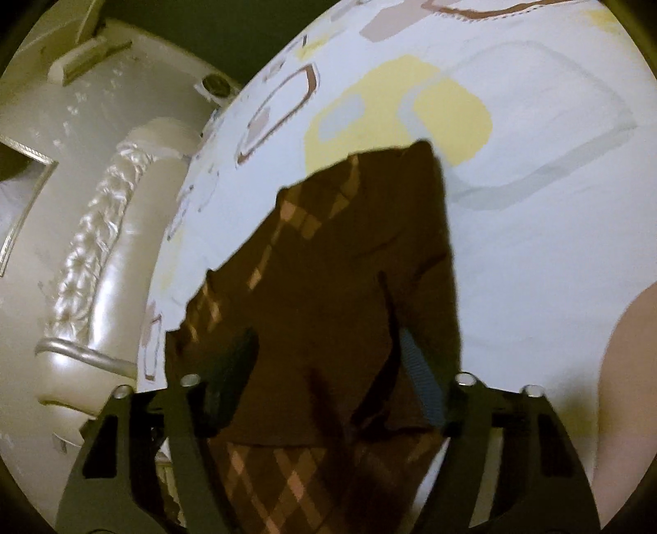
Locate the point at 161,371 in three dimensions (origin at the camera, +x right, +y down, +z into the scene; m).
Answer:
(-0.405, 0.251, 0.481)

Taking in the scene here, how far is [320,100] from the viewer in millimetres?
301

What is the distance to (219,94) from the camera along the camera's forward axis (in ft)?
5.999

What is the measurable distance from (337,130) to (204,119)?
7.306 feet

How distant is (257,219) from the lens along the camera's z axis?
0.300 meters

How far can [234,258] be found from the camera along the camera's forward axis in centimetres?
29.5

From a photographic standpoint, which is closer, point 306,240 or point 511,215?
point 511,215

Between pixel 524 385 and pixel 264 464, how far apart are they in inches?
7.47

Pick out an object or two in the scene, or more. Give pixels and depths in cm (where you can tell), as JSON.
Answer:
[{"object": "garment", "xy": [329, 267], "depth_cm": 17.1}, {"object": "cream tufted headboard", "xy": [95, 247]}, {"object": "sheet", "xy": [534, 247], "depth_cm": 8.9}]

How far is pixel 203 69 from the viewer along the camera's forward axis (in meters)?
1.834

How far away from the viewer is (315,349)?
154mm

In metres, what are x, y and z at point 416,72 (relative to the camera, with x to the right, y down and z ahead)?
(0.086, -0.189, 0.180)

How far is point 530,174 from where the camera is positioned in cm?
9.6

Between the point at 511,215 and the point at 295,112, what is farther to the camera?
the point at 295,112

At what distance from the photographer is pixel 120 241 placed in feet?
2.989

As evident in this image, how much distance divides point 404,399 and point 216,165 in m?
0.754

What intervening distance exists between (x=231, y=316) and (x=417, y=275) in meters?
0.202
